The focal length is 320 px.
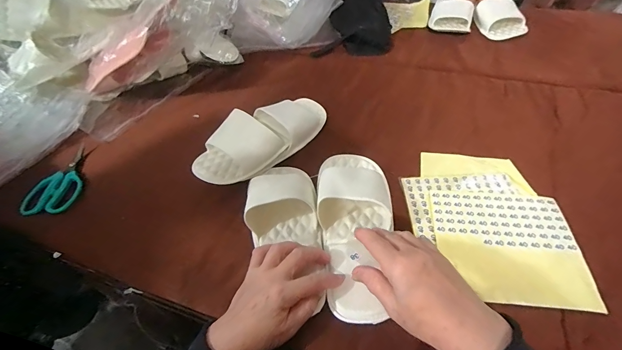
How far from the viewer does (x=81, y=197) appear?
53.8 cm

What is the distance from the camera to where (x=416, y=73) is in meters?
0.691

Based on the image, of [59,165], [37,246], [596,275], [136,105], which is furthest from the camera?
[136,105]

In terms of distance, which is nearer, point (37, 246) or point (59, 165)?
point (37, 246)

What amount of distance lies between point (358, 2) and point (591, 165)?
0.582m

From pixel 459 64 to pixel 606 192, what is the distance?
398 mm

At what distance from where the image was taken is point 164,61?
0.716 m

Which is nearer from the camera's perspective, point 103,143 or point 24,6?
point 103,143

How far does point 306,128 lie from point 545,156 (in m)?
0.395

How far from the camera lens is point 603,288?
35.6 cm

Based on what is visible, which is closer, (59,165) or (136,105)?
(59,165)

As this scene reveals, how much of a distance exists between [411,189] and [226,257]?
11.06 inches

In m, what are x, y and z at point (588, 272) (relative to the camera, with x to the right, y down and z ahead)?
(0.324, 0.114, 0.367)

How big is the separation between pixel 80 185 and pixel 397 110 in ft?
1.889

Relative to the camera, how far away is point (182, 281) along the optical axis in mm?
417

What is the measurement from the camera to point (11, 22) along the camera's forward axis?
2.386 feet

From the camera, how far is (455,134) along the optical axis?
1.818 feet

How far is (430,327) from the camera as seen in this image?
25.6cm

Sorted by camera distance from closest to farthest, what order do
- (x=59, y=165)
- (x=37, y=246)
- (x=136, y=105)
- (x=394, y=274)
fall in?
(x=394, y=274)
(x=37, y=246)
(x=59, y=165)
(x=136, y=105)

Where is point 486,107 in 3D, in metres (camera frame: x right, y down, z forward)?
(0.338, -0.131, 0.606)

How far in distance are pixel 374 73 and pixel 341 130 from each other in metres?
0.209

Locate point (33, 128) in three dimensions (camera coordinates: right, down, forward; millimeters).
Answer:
(-541, -90, 628)

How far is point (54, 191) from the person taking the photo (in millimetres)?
529
